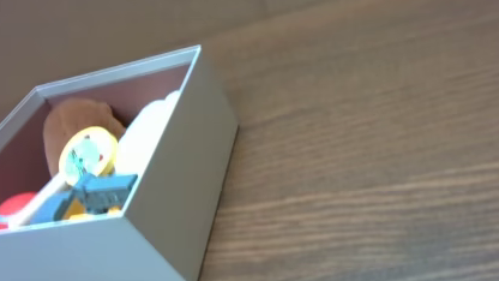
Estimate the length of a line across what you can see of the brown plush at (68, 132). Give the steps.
True size ≈ 6.8 cm
Opposite edges: (45, 145), (111, 109)
Size in pixels = √((111 − 45)² + (145 − 109)²) = 75 px
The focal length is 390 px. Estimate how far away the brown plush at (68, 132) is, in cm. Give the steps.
Distance = focal length × true size / size in pixels = 390 × 6.8 / 75 = 35.4 cm
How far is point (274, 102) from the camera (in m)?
0.42
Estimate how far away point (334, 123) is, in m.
0.37
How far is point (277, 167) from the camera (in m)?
0.35
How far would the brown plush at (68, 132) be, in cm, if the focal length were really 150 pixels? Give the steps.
Distance = focal length × true size / size in pixels = 150 × 6.8 / 75 = 13.6 cm
